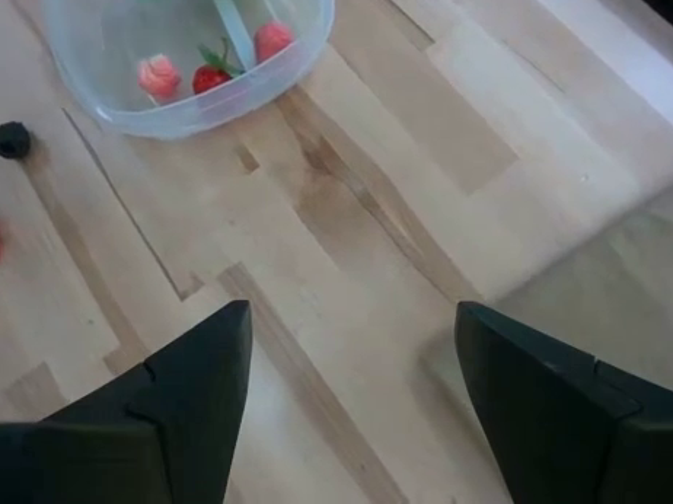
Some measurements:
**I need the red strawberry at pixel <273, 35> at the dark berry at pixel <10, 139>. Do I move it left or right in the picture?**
left

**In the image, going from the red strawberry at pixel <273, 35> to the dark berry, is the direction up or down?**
down

